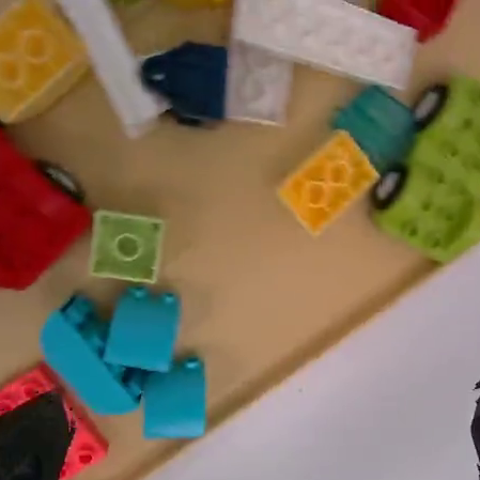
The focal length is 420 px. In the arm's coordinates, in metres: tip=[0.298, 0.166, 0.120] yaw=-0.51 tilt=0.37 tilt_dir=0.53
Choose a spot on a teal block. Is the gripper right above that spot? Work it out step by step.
Teal block: at (373, 127)
Going straight down, the gripper lands at: (220, 285)
Gap right in the image ≈ 0.082 m
Gap up in the image ≈ 0.086 m
Image right, in the arm's axes = (cos(yaw), sin(yaw)) = (cos(-0.51), sin(-0.51)) = (0.873, -0.488)
Image up, in the arm's axes = (-sin(yaw), cos(yaw)) = (0.488, 0.873)
Move = gap right × image right + gap up × image up = 0.082 × (0.873, -0.488) + 0.086 × (0.488, 0.873) = (0.114, 0.035) m
Target = tip + move = (0.298, 0.166) + (0.114, 0.035) = (0.412, 0.201) m
Length of the move = √(0.114² + 0.035²) = 0.119 m
Lined up (within 0.02 m)? 0.119 ≥ 0.02, so no
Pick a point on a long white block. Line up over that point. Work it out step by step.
Long white block: at (327, 36)
Going straight down, the gripper lands at: (220, 285)
Gap right in the image ≈ 0.053 m
Gap up in the image ≈ 0.127 m
Image right, in the arm's axes = (cos(yaw), sin(yaw)) = (cos(-0.51), sin(-0.51)) = (0.873, -0.488)
Image up, in the arm's axes = (-sin(yaw), cos(yaw)) = (0.488, 0.873)
Move = gap right × image right + gap up × image up = 0.053 × (0.873, -0.488) + 0.127 × (0.488, 0.873) = (0.108, 0.085) m
Target = tip + move = (0.298, 0.166) + (0.108, 0.085) = (0.406, 0.251) m
Length of the move = √(0.108² + 0.085²) = 0.137 m
Already lined up (within 0.02 m)? 0.137 ≥ 0.02, so no
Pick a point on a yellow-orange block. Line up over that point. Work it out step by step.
Yellow-orange block: at (327, 182)
Going straight down, the gripper lands at: (220, 285)
Gap right in the image ≈ 0.055 m
Gap up in the image ≈ 0.057 m
Image right, in the arm's axes = (cos(yaw), sin(yaw)) = (cos(-0.51), sin(-0.51)) = (0.873, -0.488)
Image up, in the arm's axes = (-sin(yaw), cos(yaw)) = (0.488, 0.873)
Move = gap right × image right + gap up × image up = 0.055 × (0.873, -0.488) + 0.057 × (0.488, 0.873) = (0.076, 0.023) m
Target = tip + move = (0.298, 0.166) + (0.076, 0.023) = (0.374, 0.189) m
Length of the move = √(0.076² + 0.023²) = 0.079 m
Already lined up (within 0.02 m)? 0.079 ≥ 0.02, so no
